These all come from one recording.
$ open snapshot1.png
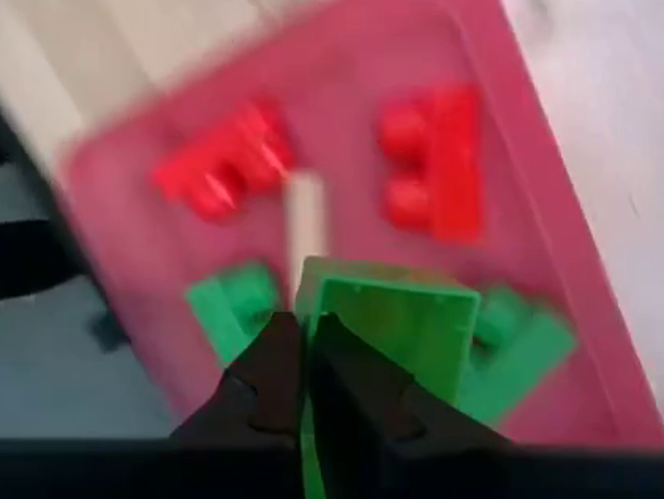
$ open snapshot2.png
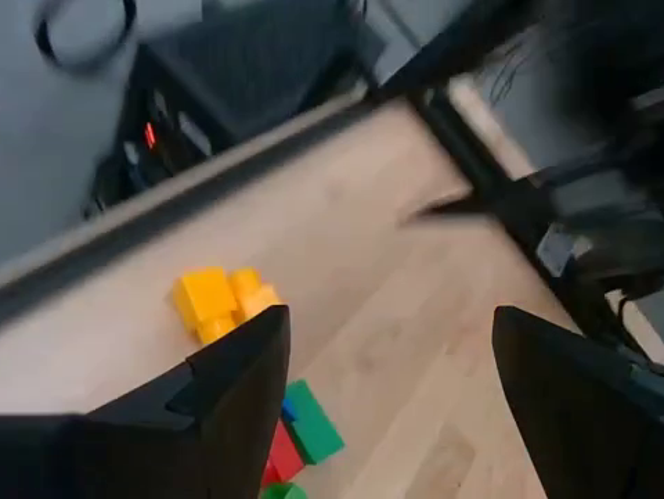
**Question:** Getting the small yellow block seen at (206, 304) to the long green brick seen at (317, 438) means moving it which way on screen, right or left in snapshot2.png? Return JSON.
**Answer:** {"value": "right"}

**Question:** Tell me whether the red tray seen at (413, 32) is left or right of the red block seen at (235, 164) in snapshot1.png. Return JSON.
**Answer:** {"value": "right"}

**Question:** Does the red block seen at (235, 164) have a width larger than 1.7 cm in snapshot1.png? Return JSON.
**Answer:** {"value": true}

